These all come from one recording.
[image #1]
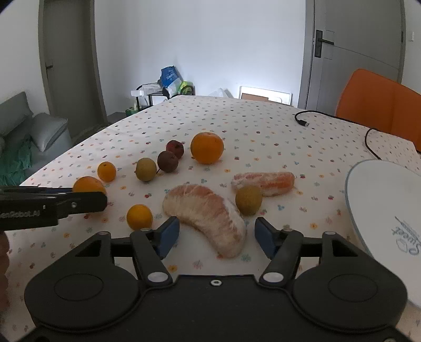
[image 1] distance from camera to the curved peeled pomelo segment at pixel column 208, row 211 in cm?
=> around 16.2 centimeters
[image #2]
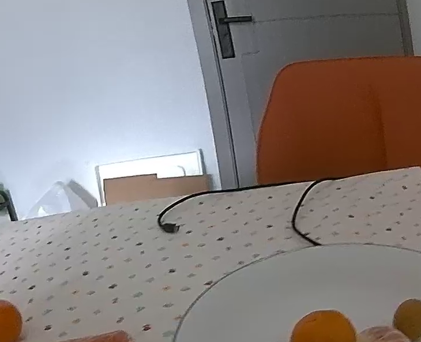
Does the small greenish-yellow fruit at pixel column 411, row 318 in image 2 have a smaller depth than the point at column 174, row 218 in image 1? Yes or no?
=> no
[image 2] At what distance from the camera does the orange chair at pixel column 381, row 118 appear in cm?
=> around 74.4 centimeters
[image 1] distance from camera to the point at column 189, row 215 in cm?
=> around 16.5 centimeters
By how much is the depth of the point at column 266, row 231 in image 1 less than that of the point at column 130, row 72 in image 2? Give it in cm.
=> 161.2 centimeters
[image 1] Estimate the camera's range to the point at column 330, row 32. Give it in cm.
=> around 100.9 centimeters
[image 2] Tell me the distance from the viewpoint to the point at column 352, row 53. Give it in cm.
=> around 162.6 centimeters
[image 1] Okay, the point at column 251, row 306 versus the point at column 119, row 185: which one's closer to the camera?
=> the point at column 251, row 306
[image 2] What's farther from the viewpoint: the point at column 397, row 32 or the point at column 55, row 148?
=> the point at column 55, row 148
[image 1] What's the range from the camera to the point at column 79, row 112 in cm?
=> around 199.0 centimeters
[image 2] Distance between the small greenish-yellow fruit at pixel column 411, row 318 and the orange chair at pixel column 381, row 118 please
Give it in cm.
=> around 56.9 centimeters
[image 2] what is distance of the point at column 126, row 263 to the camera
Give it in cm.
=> around 41.4 centimeters
